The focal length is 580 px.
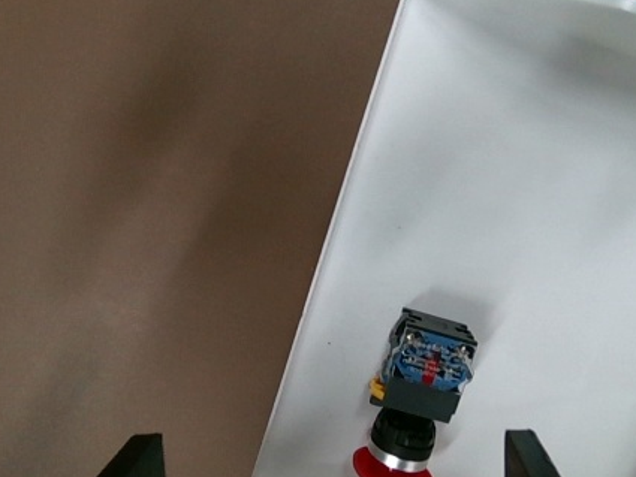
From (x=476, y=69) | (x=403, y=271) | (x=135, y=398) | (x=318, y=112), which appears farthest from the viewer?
(x=135, y=398)

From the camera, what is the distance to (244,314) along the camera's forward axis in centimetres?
38.8

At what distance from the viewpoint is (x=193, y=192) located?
386mm

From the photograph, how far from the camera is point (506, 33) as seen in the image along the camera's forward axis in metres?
0.244

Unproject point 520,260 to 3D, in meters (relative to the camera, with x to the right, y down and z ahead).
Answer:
(0.096, 0.011, 0.268)

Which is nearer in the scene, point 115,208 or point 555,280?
point 555,280

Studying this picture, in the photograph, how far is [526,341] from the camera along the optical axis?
0.908 feet

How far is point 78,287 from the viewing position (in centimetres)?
40.0

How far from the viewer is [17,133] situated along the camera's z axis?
1.274 ft

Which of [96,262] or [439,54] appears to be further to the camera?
[96,262]

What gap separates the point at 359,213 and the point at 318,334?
0.208 ft

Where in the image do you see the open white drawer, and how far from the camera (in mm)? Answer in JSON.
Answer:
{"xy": [564, 169], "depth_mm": 256}

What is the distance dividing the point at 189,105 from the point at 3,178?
0.426 ft

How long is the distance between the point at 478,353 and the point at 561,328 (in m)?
0.043

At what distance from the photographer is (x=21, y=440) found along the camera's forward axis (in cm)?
42.5

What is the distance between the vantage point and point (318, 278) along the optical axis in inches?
11.02

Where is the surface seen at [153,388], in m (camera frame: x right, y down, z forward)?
(-0.111, 0.101, 0.405)

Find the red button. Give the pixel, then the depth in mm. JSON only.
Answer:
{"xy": [418, 397], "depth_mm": 256}

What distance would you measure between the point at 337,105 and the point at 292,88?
0.031 metres
